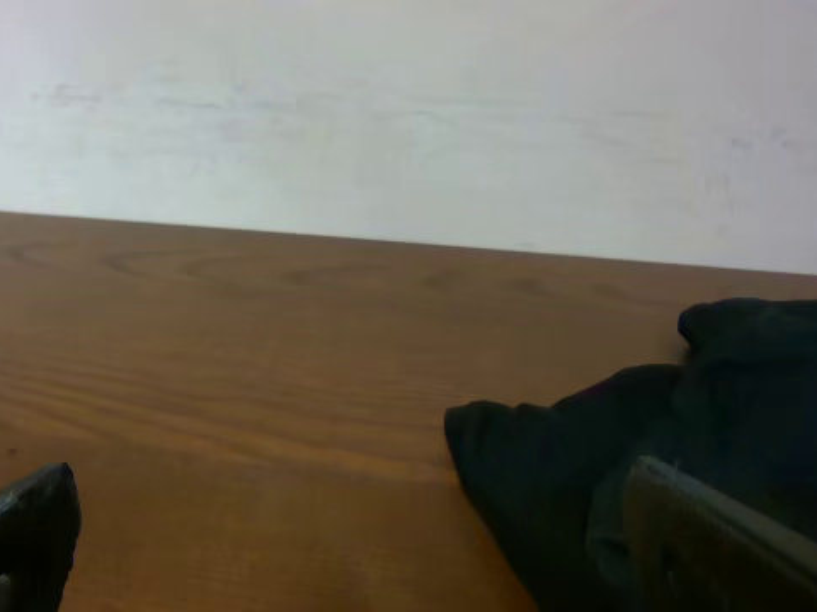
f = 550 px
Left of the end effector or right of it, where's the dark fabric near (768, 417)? right
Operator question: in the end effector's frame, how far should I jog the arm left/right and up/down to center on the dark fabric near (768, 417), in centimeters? right by 23.0cm, down by 11.0cm
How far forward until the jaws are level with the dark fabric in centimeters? approximately 17.7cm
